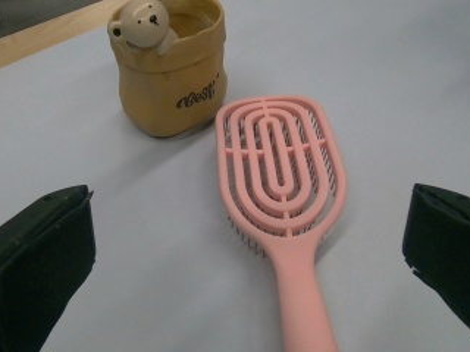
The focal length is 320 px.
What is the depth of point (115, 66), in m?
0.31
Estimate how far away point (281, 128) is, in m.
0.21
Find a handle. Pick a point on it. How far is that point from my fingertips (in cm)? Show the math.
Where the fingertips would meet: pixel (241, 197), depth ≈ 11.4 cm
Handle: pixel (306, 326), depth ≈ 14.5 cm
Ahead = object depth - fingertip depth = 14.5 - 11.4 = 3.1 cm
Right of the fingertips ≈ 3.2 cm
Down from the fingertips ≈ 6.1 cm
Total distance = √(ahead² + right² + down²) = √(3.1² + 3.2² + 6.1²) = 7.6 cm
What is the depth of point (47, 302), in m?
0.07
